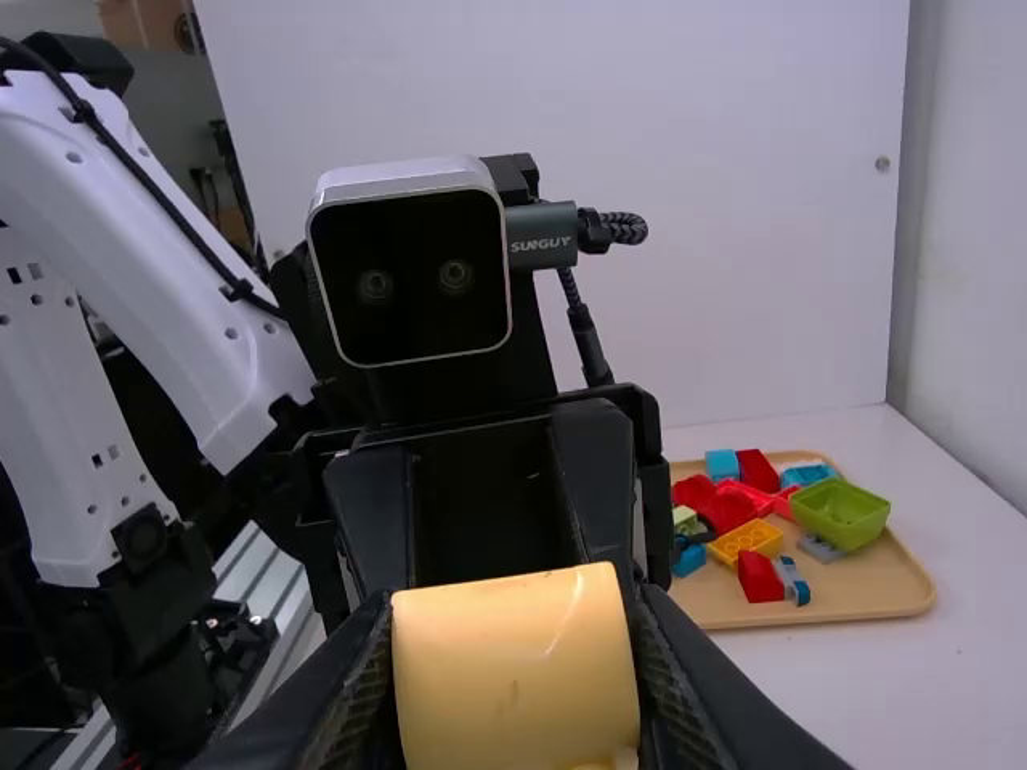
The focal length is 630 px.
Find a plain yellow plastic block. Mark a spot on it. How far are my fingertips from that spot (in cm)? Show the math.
Where the fingertips would meet: at (520, 623), depth: about 9.5 cm
Plain yellow plastic block: at (511, 666), depth: about 8.0 cm
Forward = object depth - fingertip depth = 8.0 - 9.5 = -1.5 cm
Right of the fingertips: about -0.1 cm
Down from the fingertips: about 0.0 cm
Straight-line distance = sqrt(forward^2 + right^2 + down^2) = sqrt((-1.5)^2 + (-0.1)^2 + 0.0^2) = 1.5 cm
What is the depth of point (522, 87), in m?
0.72
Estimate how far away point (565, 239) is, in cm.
15.7
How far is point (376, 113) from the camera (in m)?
0.74
